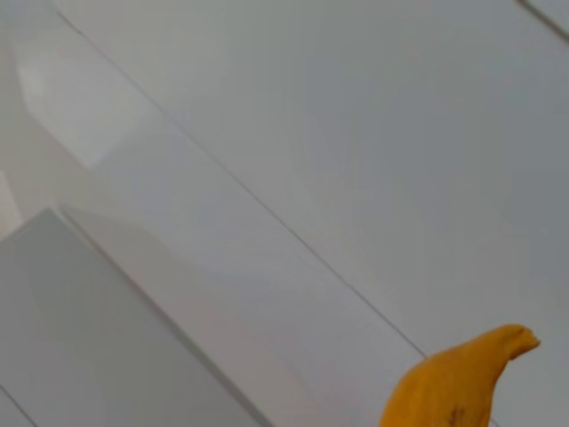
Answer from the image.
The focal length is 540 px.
Query: For this image, determine the depth of the point at x=323, y=210. In inches, please. Answer in a sentence.
Result: The camera is 20.2 in from the point at x=323, y=210.
Query: For this image, determine the depth of the point at x=88, y=368. In inches, please. Answer in a sentence.
Result: The camera is 47.1 in from the point at x=88, y=368.
Query: For this image, determine the depth of the point at x=280, y=281. In inches, please. Answer in a sentence.
Result: The camera is 26.3 in from the point at x=280, y=281.
Query: For this image, determine the depth of the point at x=508, y=111. In inches, please. Answer in a sentence.
Result: The camera is 12.6 in from the point at x=508, y=111.
Query: For this image, determine the depth of the point at x=110, y=330. In inches, please. Answer in a sentence.
Result: The camera is 48.3 in from the point at x=110, y=330.
Query: For this image, determine the depth of the point at x=355, y=202. In inches, please. Answer in a sentence.
Result: The camera is 18.5 in from the point at x=355, y=202.
